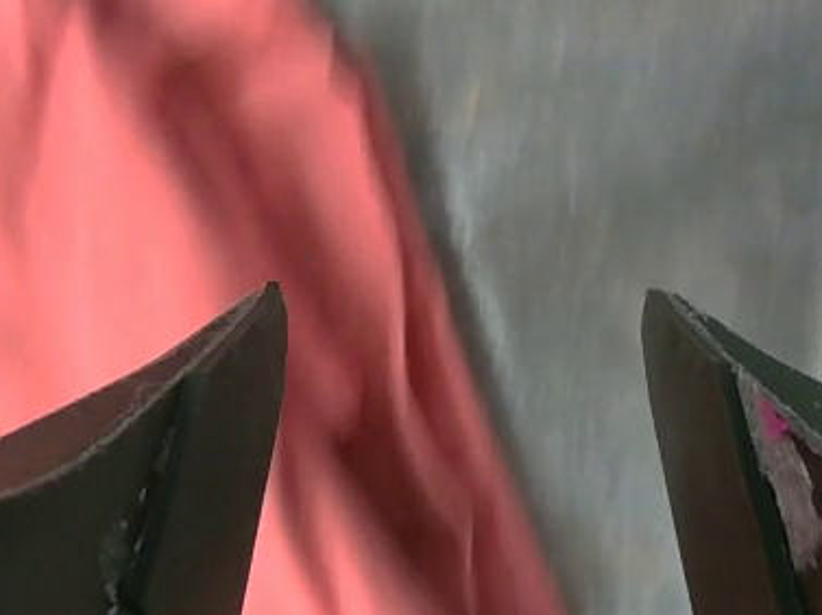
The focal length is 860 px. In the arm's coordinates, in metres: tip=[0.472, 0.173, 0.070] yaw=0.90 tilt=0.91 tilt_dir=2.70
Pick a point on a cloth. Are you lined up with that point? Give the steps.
Cloth: at (103, 127)
Spot straight below the gripper: (529, 284)
Gap right in the picture ~ -0.087 m
Gap up in the picture ~ 0.037 m
Picture right, in the arm's axes = (cos(yaw), sin(yaw)) = (cos(0.90), sin(0.90)) = (0.622, 0.783)
Picture up, in the arm's axes = (-sin(yaw), cos(yaw)) = (-0.783, 0.622)
Move = gap right * picture right + gap up * picture up = -0.087 * (0.622, 0.783) + 0.037 * (-0.783, 0.622) = (-0.083, -0.045) m
Target = tip + move = (0.472, 0.173) + (-0.083, -0.045) = (0.389, 0.128) m
Length of the move = sqrt((-0.083)**2 + (-0.045)**2) = 0.094 m
Lined up (within 0.02 m)? 0.094 >= 0.02, so no
